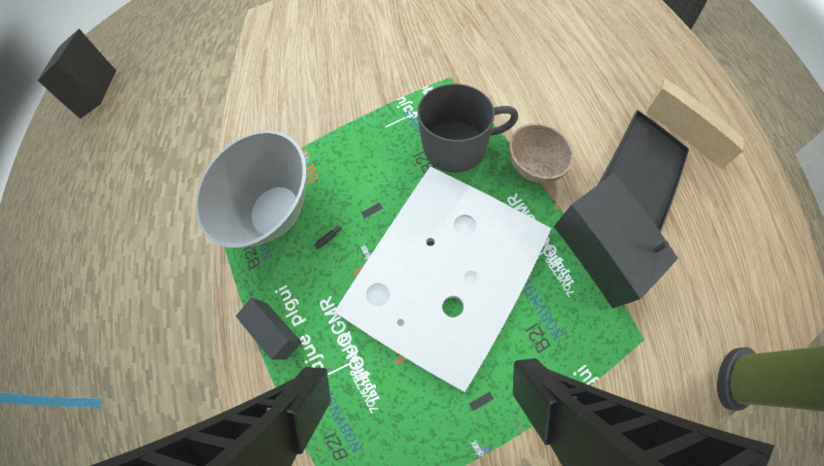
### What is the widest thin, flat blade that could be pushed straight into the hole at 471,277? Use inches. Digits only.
0.6

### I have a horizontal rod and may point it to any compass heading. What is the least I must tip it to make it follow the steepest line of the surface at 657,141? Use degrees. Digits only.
0

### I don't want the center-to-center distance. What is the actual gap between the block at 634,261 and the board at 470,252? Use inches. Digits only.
0.4

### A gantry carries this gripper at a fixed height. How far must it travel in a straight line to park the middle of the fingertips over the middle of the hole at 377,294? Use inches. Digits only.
3.8

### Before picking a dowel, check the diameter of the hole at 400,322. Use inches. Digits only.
0.3

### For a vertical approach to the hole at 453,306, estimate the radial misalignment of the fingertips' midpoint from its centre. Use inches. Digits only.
2.5

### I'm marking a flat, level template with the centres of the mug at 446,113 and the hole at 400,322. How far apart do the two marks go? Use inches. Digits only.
9.4

